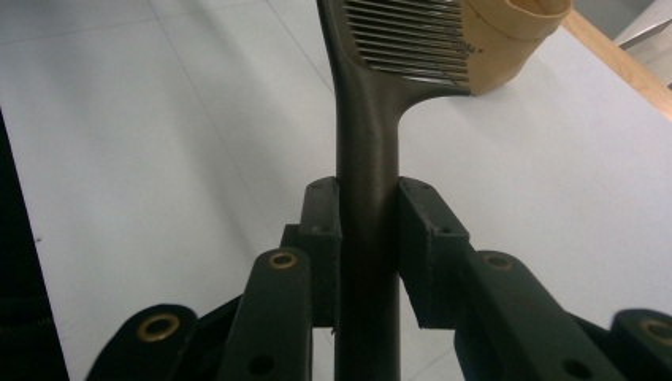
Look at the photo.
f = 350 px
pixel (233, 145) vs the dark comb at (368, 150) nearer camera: dark comb at (368, 150)
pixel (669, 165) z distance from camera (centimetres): 30
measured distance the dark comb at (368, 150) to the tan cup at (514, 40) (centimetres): 22
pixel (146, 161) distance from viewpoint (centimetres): 21
